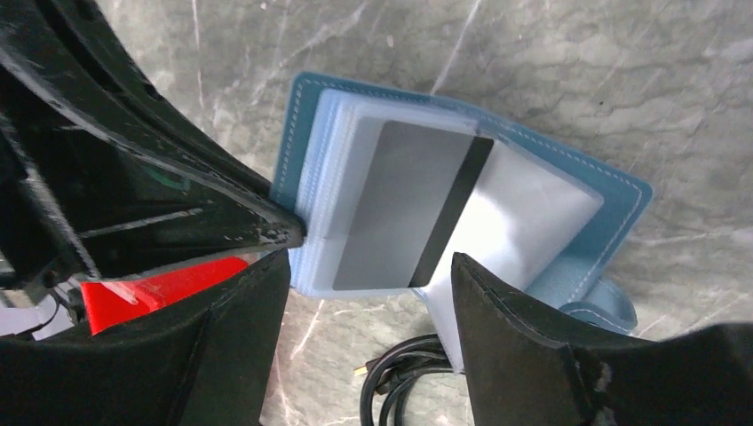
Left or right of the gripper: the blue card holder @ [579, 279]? right
